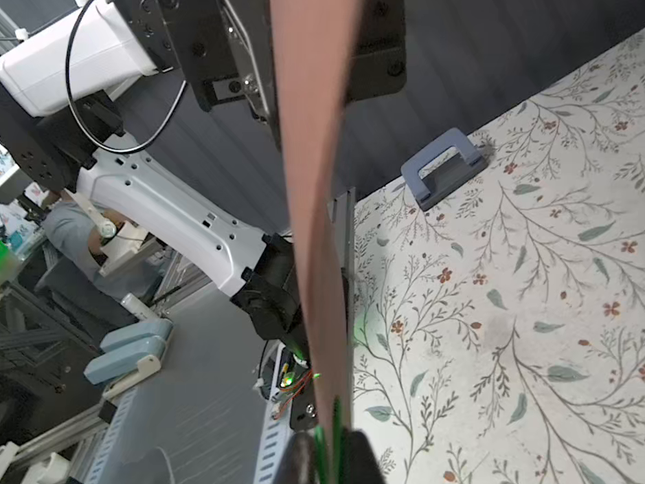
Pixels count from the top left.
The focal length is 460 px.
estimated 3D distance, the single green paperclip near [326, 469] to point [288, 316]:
17 inches.
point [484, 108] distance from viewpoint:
28 inches.
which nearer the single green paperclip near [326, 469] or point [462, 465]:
The single green paperclip near [326, 469].
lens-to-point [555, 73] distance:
27 inches.
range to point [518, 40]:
26 inches.
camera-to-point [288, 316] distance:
20 inches.
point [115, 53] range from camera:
14 inches.
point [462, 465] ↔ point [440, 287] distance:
7 inches.
